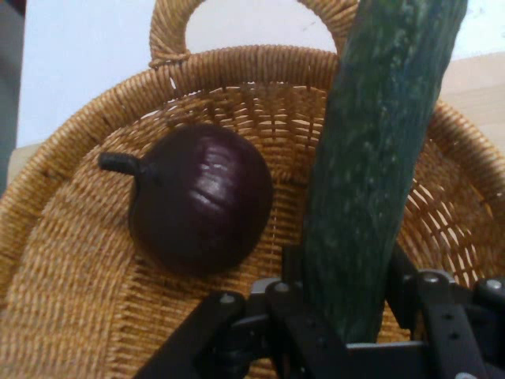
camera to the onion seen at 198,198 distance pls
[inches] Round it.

about 9 in

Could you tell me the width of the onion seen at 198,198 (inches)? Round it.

about 3 in

